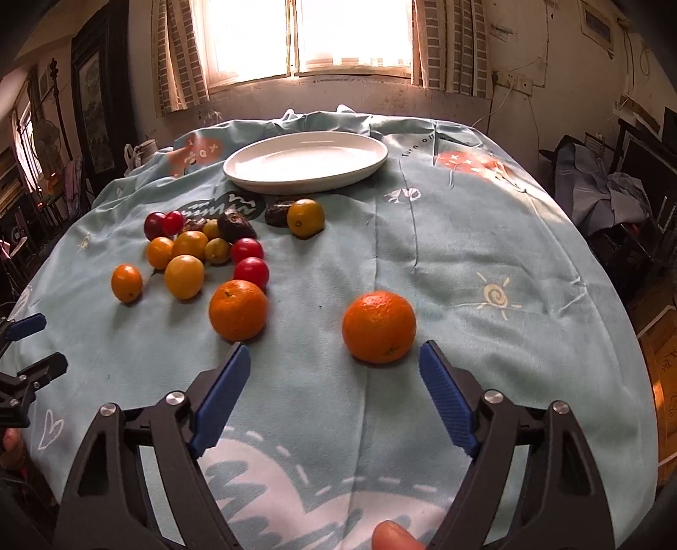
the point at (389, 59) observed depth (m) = 0.810
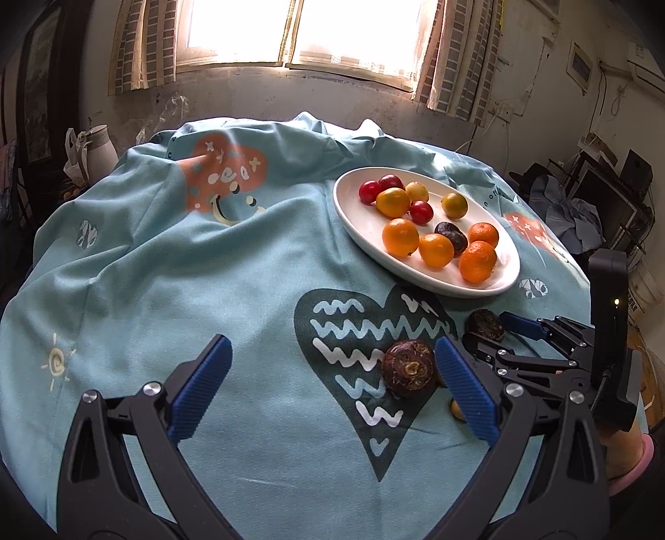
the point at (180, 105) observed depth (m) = 0.733
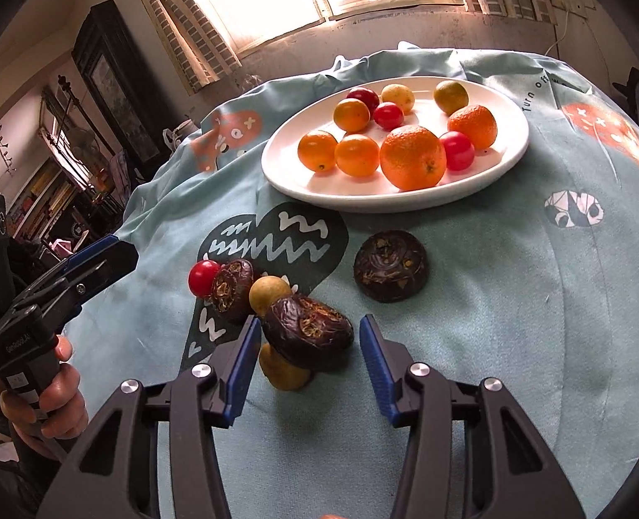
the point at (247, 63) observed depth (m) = 0.910
